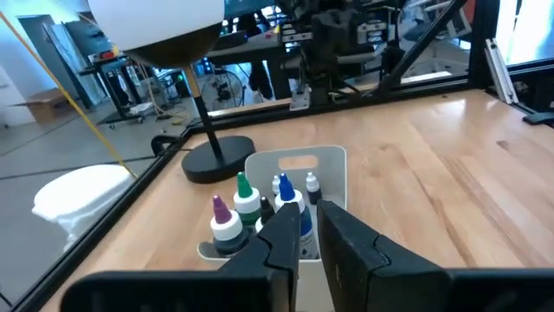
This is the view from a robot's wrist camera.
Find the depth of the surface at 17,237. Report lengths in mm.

2018 mm

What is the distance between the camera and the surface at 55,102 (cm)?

474.1 cm

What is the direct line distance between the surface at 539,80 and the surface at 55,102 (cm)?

607.8 cm

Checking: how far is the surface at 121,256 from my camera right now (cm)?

39.6 cm

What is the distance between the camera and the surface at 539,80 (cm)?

62.6 cm

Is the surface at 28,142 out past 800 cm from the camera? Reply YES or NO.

NO

